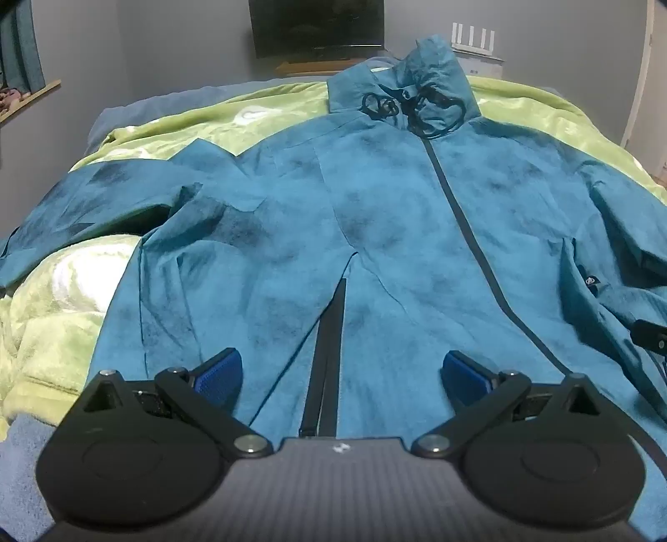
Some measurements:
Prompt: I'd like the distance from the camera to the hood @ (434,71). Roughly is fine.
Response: 20 in from the camera.

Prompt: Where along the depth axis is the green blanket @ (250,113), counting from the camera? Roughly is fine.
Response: Around 25 in.

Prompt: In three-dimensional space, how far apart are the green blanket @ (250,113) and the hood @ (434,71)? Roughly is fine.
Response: My estimate is 17 in.

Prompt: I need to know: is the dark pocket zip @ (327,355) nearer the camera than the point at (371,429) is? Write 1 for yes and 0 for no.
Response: 0

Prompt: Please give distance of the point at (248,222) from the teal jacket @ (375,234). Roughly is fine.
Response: About 6 in.

